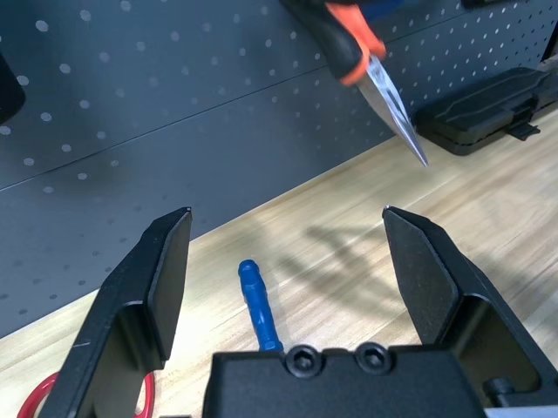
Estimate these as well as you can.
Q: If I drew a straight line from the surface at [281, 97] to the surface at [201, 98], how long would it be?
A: 77 millimeters.
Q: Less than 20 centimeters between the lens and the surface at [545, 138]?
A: No.
